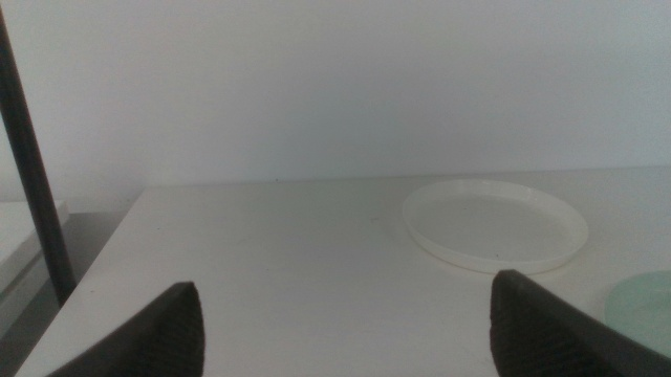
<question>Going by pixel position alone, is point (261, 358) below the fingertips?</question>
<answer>yes</answer>
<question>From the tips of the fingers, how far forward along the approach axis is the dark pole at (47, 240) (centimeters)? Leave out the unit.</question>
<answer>28.3</answer>
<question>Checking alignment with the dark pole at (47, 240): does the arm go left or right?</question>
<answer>left</answer>
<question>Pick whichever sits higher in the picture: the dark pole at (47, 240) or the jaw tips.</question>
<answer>the dark pole at (47, 240)</answer>
